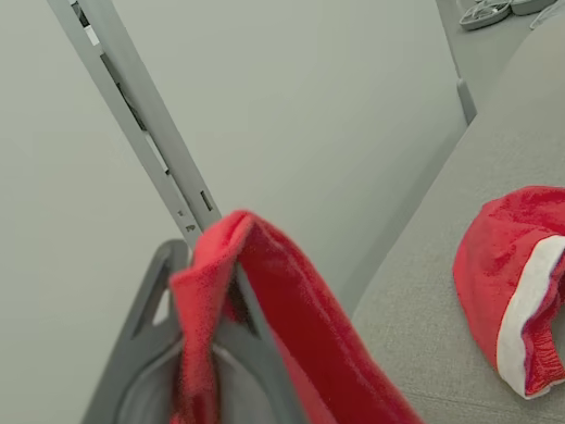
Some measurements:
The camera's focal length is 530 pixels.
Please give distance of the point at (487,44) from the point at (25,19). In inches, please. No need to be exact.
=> 83
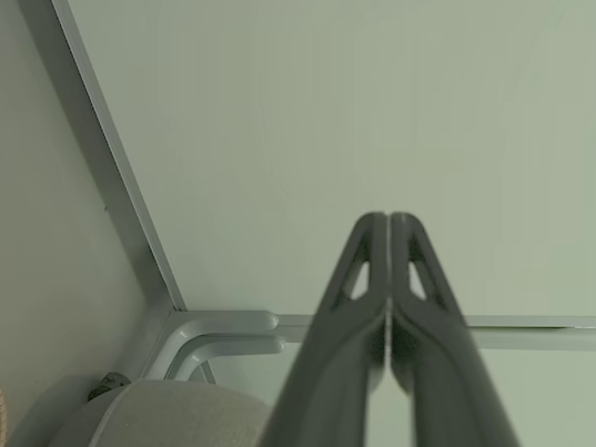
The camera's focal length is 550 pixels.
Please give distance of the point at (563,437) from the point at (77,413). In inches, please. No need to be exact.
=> 32
